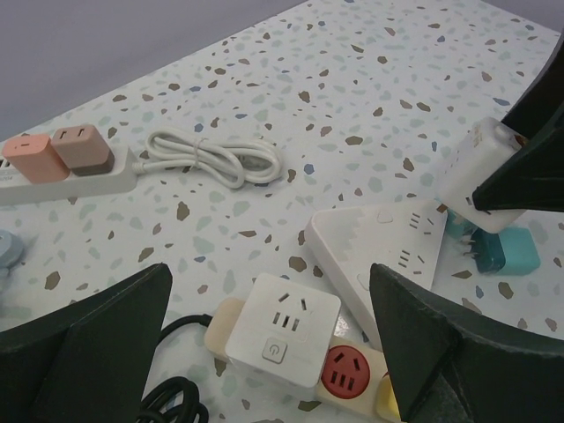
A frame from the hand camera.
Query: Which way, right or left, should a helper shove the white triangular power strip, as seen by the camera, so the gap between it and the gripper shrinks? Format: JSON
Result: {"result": "left"}
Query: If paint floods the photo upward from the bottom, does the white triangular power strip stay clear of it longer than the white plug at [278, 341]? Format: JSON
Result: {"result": "yes"}
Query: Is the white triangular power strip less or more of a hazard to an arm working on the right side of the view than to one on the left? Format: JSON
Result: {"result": "more"}
